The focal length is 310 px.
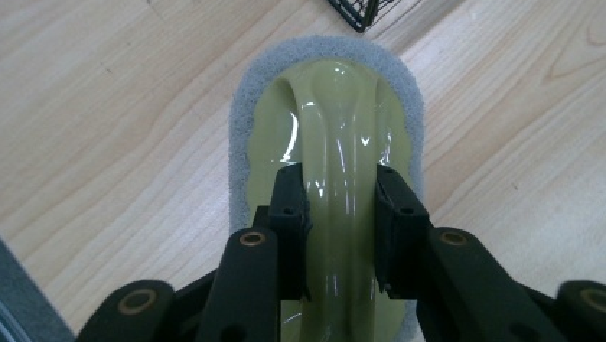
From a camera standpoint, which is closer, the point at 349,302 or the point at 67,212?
the point at 349,302

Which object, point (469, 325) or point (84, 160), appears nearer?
point (469, 325)

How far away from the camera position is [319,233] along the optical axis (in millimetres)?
87

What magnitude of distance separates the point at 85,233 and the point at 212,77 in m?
0.109

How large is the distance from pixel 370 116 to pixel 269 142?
0.106 ft

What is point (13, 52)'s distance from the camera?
0.179 metres

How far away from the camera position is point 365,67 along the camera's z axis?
9.6 centimetres

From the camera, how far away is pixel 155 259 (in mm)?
165

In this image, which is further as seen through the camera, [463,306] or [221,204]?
[221,204]

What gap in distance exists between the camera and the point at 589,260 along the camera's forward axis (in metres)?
0.157

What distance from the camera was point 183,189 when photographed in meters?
0.167

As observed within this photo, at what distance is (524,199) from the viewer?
161 mm

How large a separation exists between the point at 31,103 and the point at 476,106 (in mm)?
246

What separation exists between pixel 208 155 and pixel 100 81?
7.5 cm

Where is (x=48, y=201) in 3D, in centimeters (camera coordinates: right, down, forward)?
(-14.0, 1.7, 17.1)

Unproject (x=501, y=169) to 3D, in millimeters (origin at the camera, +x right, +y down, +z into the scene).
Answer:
(104, -1, 163)

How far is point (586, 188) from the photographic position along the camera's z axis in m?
0.160
